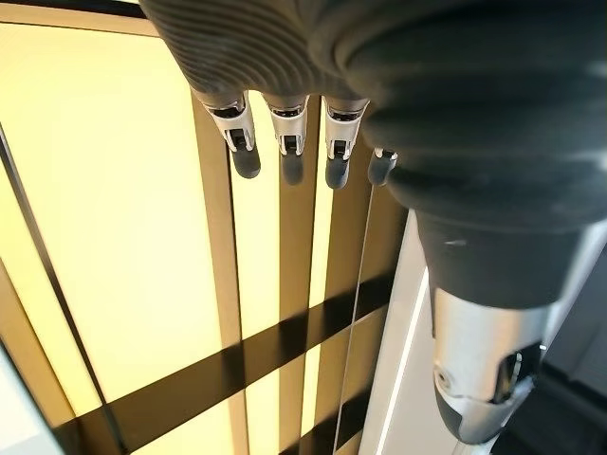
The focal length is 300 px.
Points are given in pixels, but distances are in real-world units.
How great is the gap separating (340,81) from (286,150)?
0.10 m

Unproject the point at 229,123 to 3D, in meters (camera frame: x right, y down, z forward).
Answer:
(-0.036, -0.053, 0.131)

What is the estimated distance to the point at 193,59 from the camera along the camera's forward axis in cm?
8.1

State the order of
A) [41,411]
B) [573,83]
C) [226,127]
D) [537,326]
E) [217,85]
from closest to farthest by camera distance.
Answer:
[573,83] < [537,326] < [217,85] < [226,127] < [41,411]

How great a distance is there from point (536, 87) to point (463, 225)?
0.083 feet

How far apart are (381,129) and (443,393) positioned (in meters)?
0.07

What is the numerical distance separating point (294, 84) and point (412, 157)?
46 millimetres

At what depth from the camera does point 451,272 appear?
0.07m

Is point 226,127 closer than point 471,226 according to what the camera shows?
No

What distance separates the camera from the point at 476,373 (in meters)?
0.07

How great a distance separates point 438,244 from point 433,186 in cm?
1.4

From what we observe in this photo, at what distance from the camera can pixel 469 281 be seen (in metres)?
0.07

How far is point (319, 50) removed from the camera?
0.06 metres

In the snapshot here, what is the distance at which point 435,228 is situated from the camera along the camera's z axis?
66 millimetres

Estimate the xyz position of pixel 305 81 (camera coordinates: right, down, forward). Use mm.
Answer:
(-1, -47, 85)

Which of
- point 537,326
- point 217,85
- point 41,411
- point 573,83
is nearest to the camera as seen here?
point 573,83

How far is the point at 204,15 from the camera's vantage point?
67mm

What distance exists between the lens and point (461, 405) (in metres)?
0.08

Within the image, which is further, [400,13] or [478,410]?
[478,410]

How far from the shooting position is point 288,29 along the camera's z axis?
0.07 metres

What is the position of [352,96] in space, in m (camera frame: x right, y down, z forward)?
(0.014, -0.050, 0.100)

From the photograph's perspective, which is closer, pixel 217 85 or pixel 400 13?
pixel 400 13
